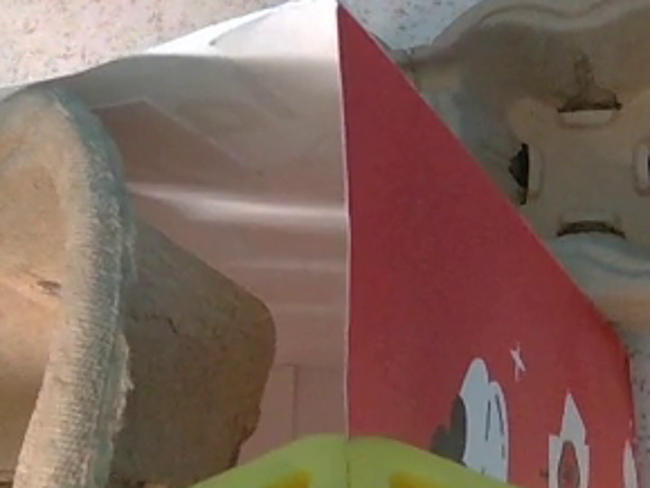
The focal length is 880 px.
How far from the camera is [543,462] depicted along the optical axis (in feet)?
0.62

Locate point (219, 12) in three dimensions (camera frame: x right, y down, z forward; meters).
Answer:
(-0.056, -0.122, 0.455)

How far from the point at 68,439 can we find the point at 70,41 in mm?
446

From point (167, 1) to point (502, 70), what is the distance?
238 millimetres

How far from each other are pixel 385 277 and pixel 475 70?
190 mm

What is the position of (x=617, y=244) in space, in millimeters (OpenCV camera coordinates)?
(88, 0, 265)

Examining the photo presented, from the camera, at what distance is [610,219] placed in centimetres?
29.3

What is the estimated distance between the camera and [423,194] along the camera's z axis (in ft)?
0.45

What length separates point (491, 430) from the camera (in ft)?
0.52

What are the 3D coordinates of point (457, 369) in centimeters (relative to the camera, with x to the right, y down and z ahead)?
(2.1, 2.0, 14.5)

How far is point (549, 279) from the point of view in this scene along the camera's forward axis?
206 millimetres

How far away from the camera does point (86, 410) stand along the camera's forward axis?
0.09 meters

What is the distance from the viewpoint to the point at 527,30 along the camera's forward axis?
0.935 feet

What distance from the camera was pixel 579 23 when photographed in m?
0.28

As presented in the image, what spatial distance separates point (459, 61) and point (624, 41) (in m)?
0.05

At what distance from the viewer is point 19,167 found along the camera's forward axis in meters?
0.12
